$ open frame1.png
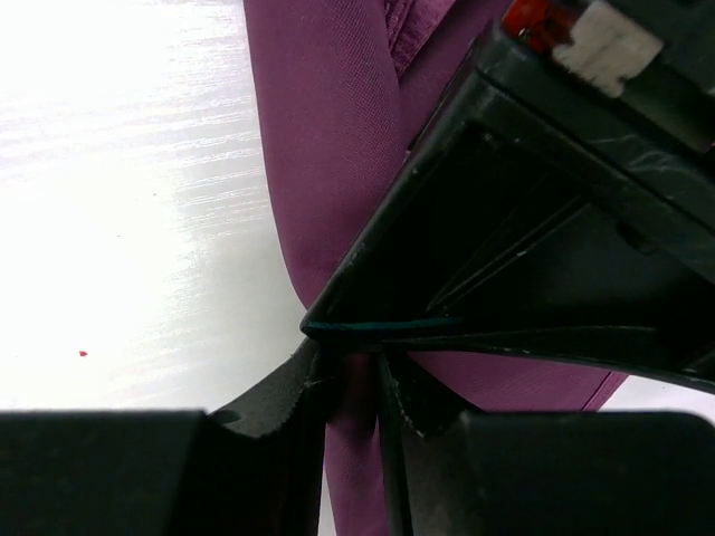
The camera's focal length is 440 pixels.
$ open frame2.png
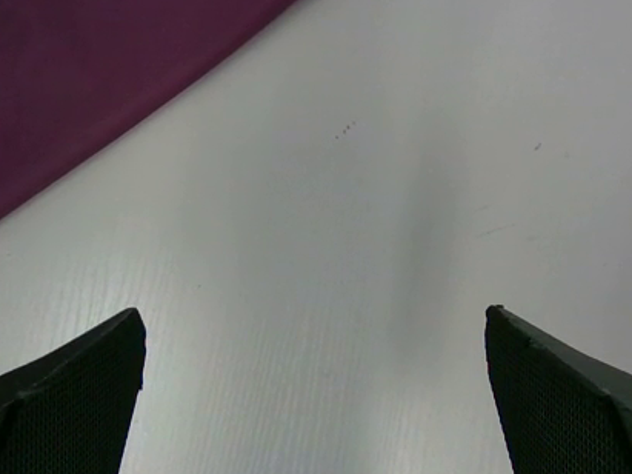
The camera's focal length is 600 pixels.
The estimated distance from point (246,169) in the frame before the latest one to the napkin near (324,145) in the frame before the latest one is 2.7 cm.
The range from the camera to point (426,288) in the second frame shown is 32.2 cm.
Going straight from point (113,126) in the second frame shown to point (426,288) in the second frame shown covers 19.4 cm.
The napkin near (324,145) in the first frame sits 12.3 cm from the camera.
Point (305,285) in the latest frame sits 32.4 cm from the camera.
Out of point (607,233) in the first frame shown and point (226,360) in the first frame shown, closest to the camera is point (607,233) in the first frame shown.
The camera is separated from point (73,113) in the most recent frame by 33.5 cm.
